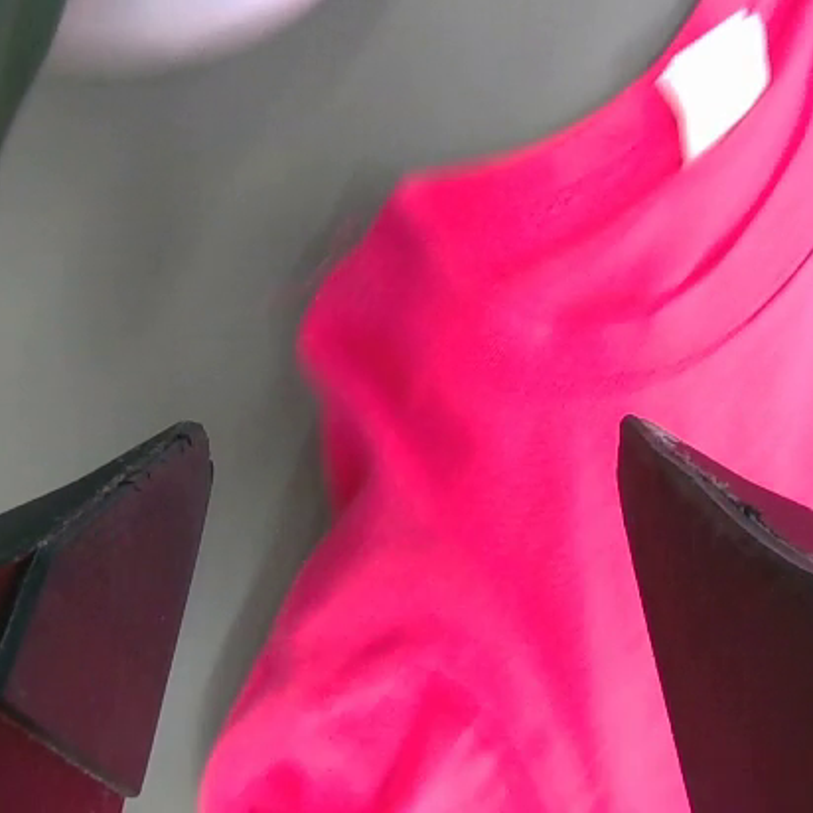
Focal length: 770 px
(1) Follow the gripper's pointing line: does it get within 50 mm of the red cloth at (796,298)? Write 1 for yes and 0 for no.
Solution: 0
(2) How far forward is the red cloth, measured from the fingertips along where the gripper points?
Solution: Close to 64 mm.
